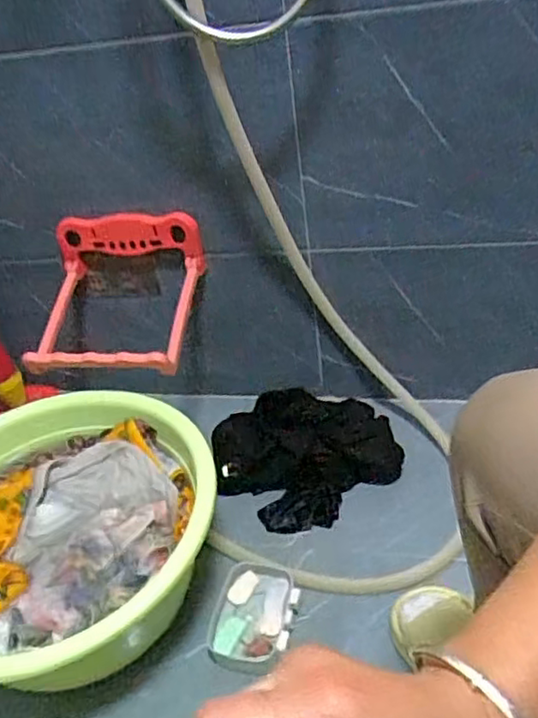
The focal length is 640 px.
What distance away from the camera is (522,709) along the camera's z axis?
0.807ft

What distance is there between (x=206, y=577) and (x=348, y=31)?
0.694 m

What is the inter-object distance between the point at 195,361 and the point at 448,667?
919 mm

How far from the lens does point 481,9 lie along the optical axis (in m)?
0.734

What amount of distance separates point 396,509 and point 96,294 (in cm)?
58.4

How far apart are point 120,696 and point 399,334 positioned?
2.094ft

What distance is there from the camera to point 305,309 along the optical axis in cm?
103.9

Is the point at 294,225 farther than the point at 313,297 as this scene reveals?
No

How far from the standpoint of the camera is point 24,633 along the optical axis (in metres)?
0.640

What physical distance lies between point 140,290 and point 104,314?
0.267 feet

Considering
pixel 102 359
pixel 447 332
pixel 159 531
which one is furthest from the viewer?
pixel 447 332

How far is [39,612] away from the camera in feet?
2.245

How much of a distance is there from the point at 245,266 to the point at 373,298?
0.669 feet

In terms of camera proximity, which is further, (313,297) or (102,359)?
(313,297)

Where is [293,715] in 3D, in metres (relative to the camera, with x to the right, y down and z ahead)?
(0.008, 0.121, 0.220)

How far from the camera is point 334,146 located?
33.65 inches

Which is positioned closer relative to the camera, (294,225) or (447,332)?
(294,225)

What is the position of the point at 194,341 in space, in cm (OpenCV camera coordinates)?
(-13.2, -3.1, 112.2)

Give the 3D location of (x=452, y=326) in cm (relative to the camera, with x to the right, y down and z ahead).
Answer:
(29.0, -5.2, 102.0)

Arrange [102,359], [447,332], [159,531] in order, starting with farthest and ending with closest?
[447,332] → [102,359] → [159,531]

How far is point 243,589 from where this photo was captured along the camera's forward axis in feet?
2.658

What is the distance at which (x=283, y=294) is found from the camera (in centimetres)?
102.6

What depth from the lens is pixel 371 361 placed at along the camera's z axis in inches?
41.44
